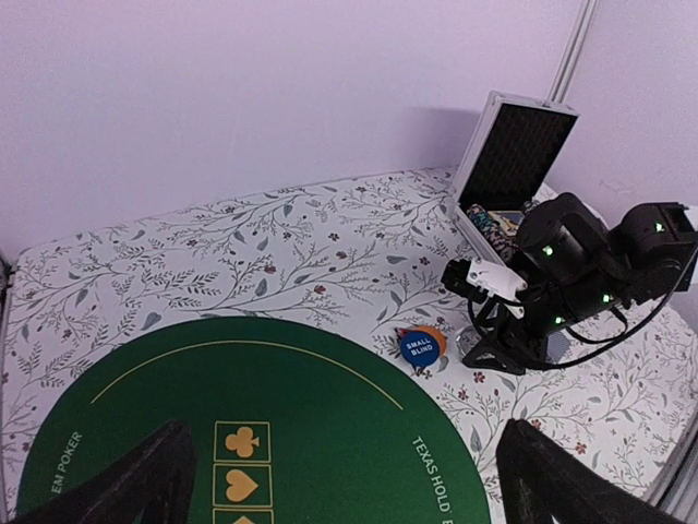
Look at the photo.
Edge to edge, how wide is the blue disc? Round it.
5 cm
Estimate the camera's range to the blue disc. Round it.
42 cm
